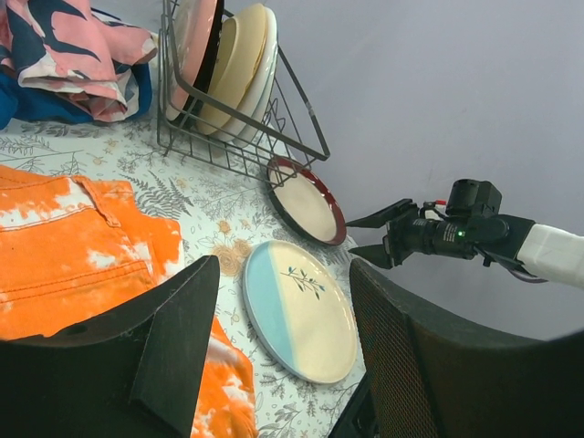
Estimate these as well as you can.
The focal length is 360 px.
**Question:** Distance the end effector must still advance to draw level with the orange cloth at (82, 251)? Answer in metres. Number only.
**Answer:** 0.081

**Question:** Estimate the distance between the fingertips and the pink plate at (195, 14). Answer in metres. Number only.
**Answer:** 0.383

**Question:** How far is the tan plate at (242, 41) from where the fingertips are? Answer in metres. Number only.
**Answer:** 0.412

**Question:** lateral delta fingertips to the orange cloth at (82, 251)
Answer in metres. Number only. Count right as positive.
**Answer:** -0.161

